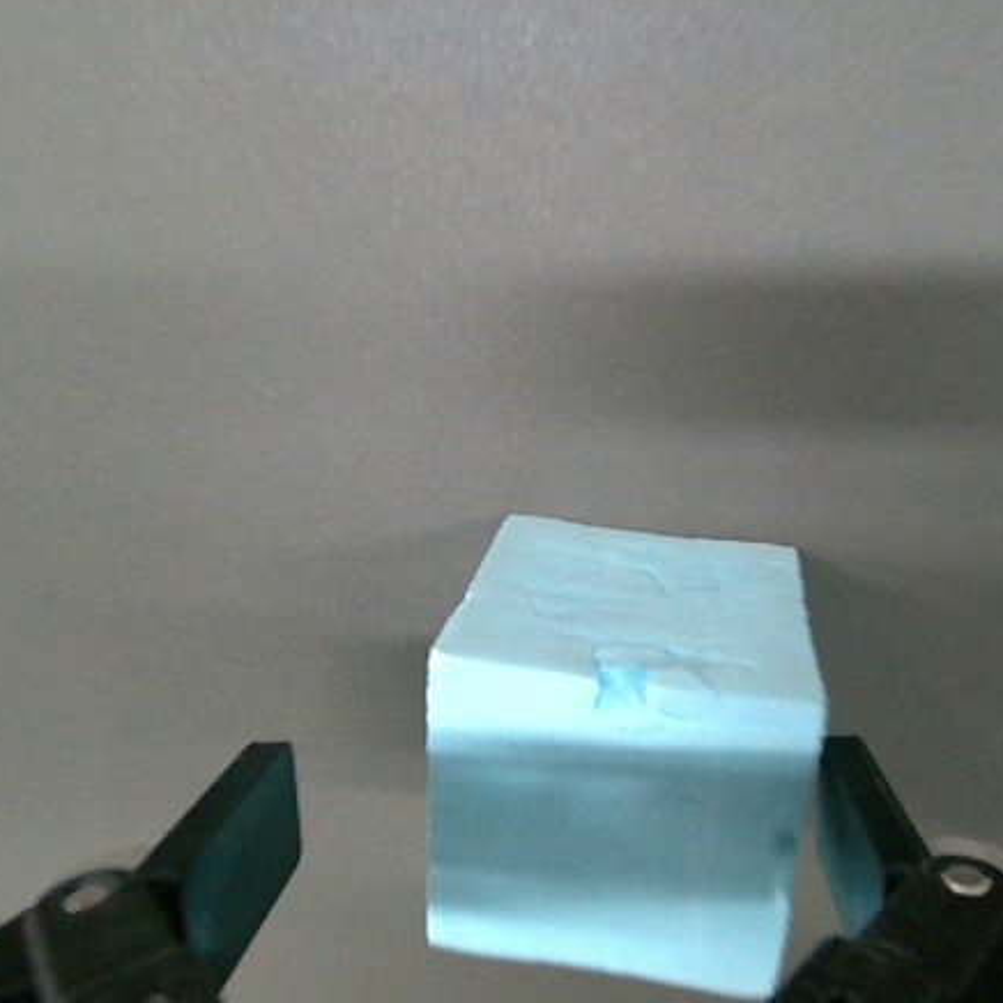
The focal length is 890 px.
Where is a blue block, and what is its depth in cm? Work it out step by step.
Location: (626, 693)
Edges: (429, 732), (810, 777)
Apparent span = √((810 - 429)² + (777 - 732)²) = 384 px
True span ≈ 5.5 cm
Distance from the camera = focal length · true span / apparent span = 890 · 5.5 / 384 = 12.7 cm
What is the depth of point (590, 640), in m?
0.134
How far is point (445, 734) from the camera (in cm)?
12.9
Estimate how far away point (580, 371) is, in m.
0.175
